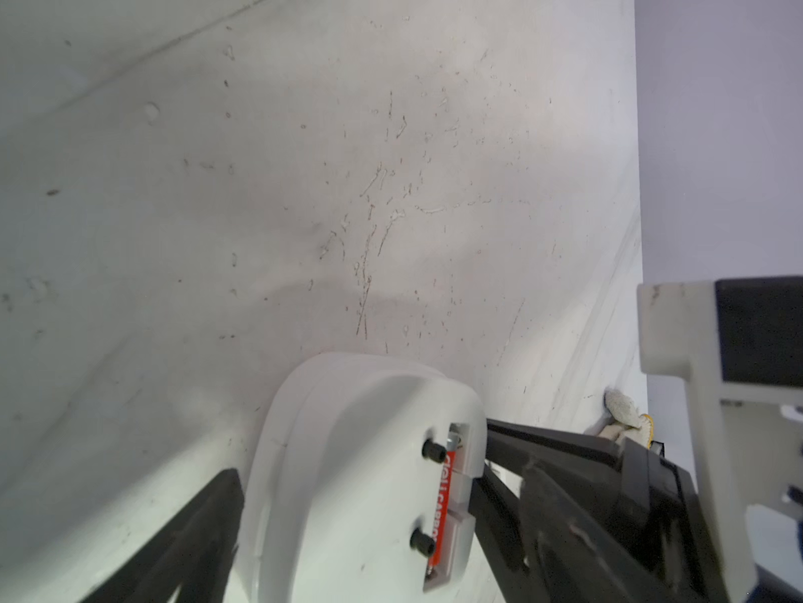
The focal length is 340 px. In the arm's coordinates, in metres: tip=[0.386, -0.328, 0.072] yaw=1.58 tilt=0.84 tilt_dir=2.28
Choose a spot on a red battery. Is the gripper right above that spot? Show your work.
Red battery: at (442, 501)
Spot straight below the gripper: (363, 474)
Error right in the image ≈ 0.042 m
Error up in the image ≈ -0.023 m
Image right, in the arm's axes = (cos(yaw), sin(yaw)) = (cos(1.58), sin(1.58)) = (-0.009, 1.000)
Image up, in the arm's axes = (-sin(yaw), cos(yaw)) = (-1.000, -0.009)
Move = error right × image right + error up × image up = 0.042 × (-0.009, 1.000) + (-0.023) × (-1.000, -0.009) = (0.023, 0.042) m
Target = tip + move = (0.386, -0.328) + (0.023, 0.042) = (0.409, -0.286) m
Distance to move = √(0.023² + 0.042²) = 0.048 m
Lined up (within 0.02 m)? 0.048 ≥ 0.02, so no
